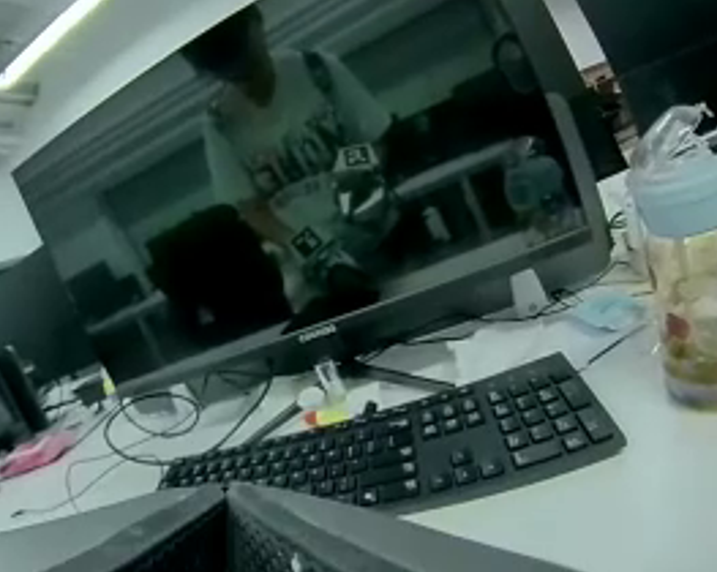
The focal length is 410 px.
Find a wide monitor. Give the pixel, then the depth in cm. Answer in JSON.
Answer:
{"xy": [344, 194], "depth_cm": 42.1}

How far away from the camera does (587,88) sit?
27.64 inches

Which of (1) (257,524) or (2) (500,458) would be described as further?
(2) (500,458)

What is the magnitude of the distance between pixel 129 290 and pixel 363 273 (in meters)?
0.28

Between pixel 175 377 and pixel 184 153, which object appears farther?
pixel 175 377

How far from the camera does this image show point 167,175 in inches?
16.27

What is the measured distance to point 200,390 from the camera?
2.030ft

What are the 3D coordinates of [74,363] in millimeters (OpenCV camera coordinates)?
(-774, 225, 949)

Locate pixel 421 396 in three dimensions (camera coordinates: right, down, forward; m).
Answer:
(0.070, 0.117, 0.449)

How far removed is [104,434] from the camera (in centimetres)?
65.5

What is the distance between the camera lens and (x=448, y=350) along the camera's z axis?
1.720 ft

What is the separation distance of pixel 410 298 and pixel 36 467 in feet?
2.46

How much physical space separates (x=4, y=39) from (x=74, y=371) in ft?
8.39

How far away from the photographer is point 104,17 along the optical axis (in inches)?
101.02

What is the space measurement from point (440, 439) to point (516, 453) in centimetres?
6.6

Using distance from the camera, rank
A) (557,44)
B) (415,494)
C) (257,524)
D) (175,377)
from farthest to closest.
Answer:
1. (557,44)
2. (175,377)
3. (415,494)
4. (257,524)

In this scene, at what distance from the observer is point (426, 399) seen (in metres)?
0.40

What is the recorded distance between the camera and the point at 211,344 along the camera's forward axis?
18.42 inches
